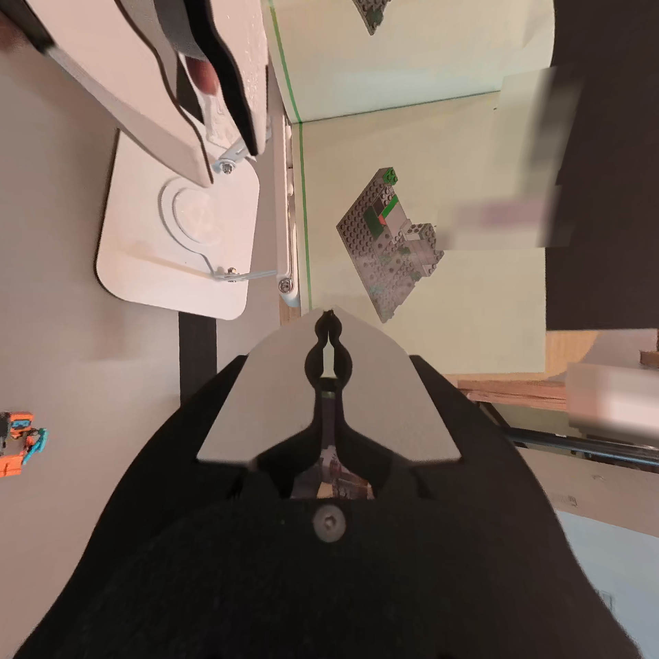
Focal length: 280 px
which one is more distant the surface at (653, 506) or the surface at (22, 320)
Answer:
surface at (653, 506)
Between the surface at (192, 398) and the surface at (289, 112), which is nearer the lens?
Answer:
surface at (192, 398)
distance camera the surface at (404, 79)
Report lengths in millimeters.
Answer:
183
